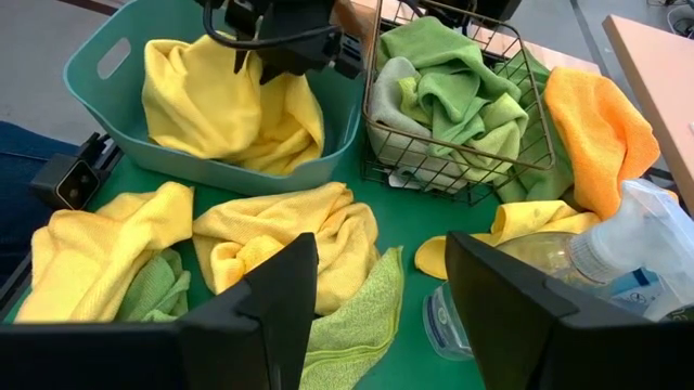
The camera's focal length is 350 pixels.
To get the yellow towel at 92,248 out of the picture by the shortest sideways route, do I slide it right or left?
left

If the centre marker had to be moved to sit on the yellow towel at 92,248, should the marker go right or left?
left

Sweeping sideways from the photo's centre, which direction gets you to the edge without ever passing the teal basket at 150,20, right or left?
right

